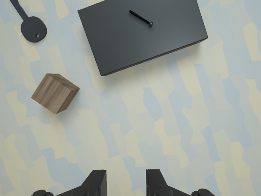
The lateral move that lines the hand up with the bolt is 8 mm right.
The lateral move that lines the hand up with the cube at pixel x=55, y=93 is 82 mm left.
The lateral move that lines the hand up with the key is 121 mm left.
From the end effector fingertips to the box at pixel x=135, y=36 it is 147 mm.
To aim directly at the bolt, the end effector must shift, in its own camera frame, up.
